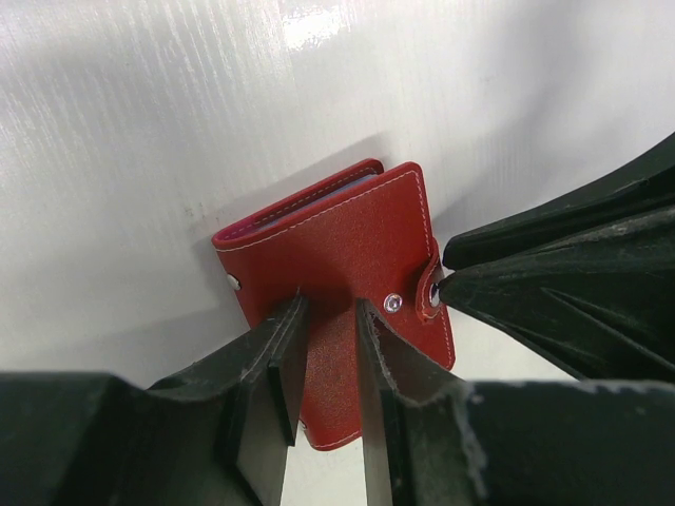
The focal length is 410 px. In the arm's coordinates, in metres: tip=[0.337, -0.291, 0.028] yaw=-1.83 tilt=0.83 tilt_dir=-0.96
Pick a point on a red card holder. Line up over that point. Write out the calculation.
Red card holder: at (350, 237)
Going straight down, the gripper lands at: (321, 304)
Offset right in the picture ~ 0.010 m
Offset up in the picture ~ 0.024 m
Picture right, in the arm's axes = (cos(yaw), sin(yaw)) = (cos(-1.83), sin(-1.83)) = (-0.256, -0.967)
Picture up, in the arm's axes = (-sin(yaw), cos(yaw)) = (0.967, -0.256)
Move = offset right * picture right + offset up * picture up = 0.010 * (-0.256, -0.967) + 0.024 * (0.967, -0.256) = (0.021, -0.016) m
Target = tip + move = (0.337, -0.291) + (0.021, -0.016) = (0.358, -0.307) m
Length of the move = sqrt(0.021**2 + (-0.016)**2) = 0.026 m
Lined up before the move (within 0.02 m)? 0.026 >= 0.02, so no
